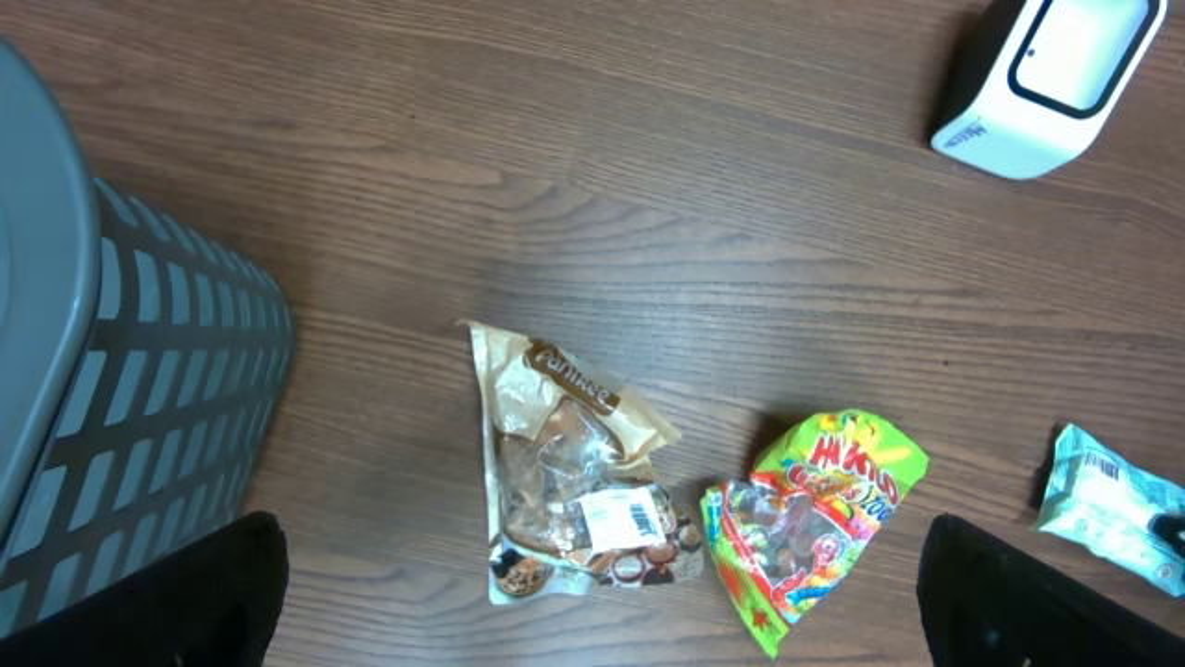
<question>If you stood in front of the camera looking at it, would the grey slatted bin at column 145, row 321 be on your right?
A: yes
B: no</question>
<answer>A</answer>
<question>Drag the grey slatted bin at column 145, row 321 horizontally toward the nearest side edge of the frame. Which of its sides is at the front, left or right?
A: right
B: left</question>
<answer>B</answer>
